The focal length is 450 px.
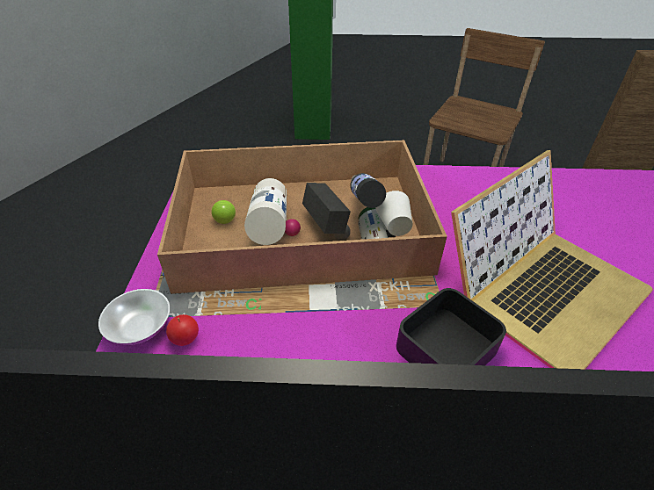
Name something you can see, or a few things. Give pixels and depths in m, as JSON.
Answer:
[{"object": "laptop", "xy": [540, 271], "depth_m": 1.024}, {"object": "cup", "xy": [396, 213], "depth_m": 0.966}, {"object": "ball", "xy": [292, 227], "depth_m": 1.092}, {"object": "bowl", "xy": [134, 317], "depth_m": 0.932}]

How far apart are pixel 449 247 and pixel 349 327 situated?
35.1cm

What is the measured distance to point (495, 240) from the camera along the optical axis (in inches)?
38.07

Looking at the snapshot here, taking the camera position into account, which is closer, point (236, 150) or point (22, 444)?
point (22, 444)

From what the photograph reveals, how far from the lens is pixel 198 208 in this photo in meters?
1.200

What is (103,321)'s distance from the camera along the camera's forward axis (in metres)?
0.886

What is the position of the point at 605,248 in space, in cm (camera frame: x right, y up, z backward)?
(68.1, -0.7, -110.2)

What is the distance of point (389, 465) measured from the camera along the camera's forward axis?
0.412 m

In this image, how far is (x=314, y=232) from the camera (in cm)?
113.3

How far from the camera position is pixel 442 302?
3.075 feet

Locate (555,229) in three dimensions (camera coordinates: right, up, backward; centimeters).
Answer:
(56.6, 3.8, -111.7)

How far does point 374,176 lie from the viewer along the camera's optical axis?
1.305 metres

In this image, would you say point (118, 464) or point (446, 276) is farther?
point (446, 276)

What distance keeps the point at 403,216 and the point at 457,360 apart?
1.023 ft

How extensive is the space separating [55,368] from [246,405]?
0.463 ft

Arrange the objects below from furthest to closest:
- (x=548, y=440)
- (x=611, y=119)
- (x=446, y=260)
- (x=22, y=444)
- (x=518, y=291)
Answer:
(x=611, y=119)
(x=446, y=260)
(x=518, y=291)
(x=22, y=444)
(x=548, y=440)

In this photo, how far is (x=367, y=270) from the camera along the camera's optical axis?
996 millimetres

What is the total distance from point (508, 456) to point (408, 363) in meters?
0.147
